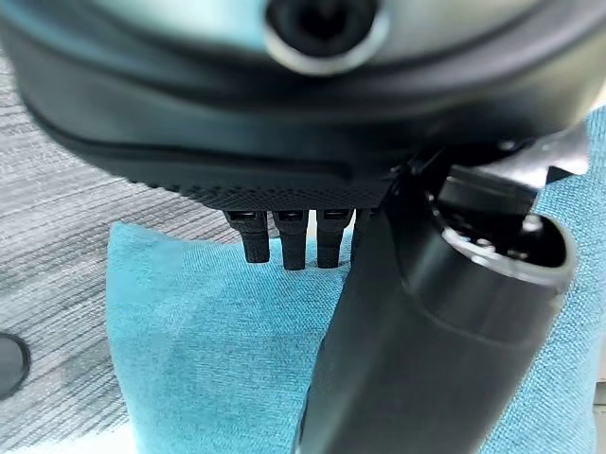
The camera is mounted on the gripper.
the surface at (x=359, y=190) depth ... 0.080 meters
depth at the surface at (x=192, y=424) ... 0.179 meters
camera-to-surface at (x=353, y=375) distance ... 0.081 meters
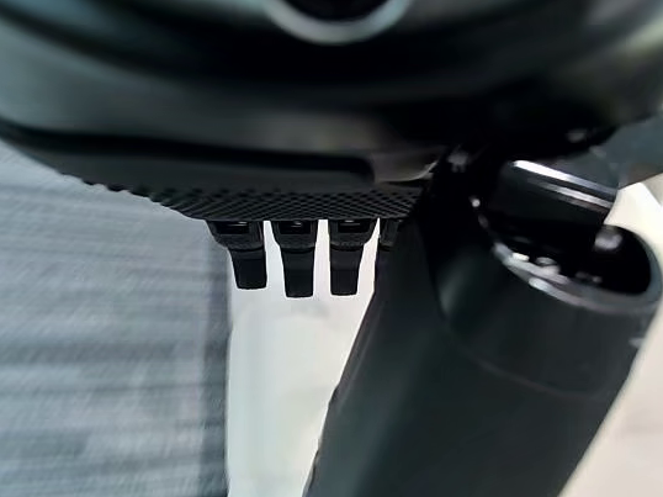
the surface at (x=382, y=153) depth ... 0.061 meters
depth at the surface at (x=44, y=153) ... 0.063 meters
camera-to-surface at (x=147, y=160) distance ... 0.065 meters
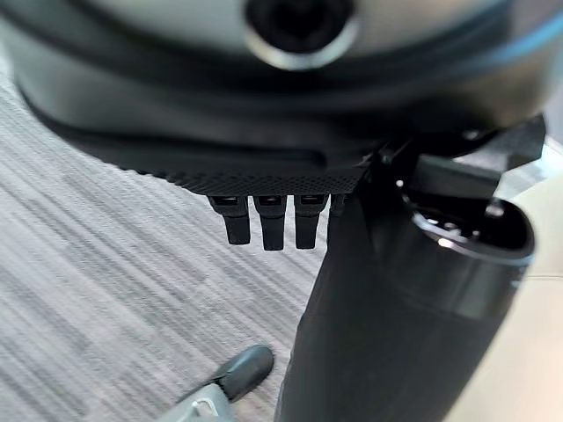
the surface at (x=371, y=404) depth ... 0.073 meters
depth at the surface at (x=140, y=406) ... 0.511 meters
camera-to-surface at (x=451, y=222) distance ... 0.059 meters
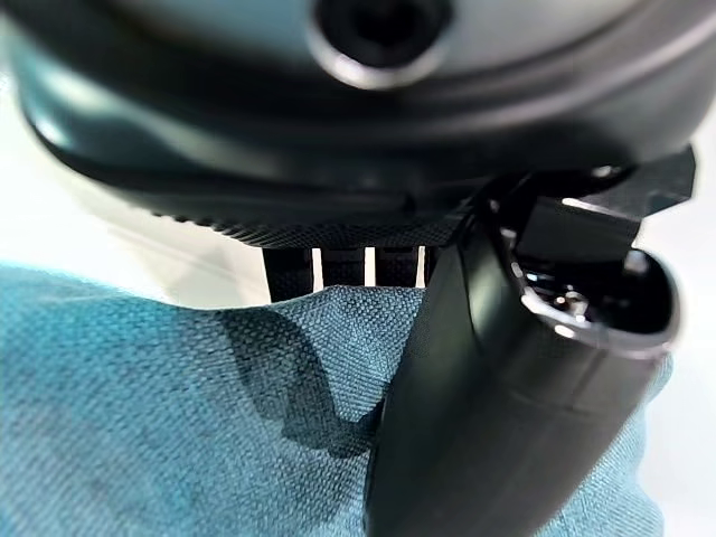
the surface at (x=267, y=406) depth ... 0.091 meters
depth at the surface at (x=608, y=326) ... 0.062 meters
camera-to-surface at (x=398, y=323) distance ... 0.103 meters
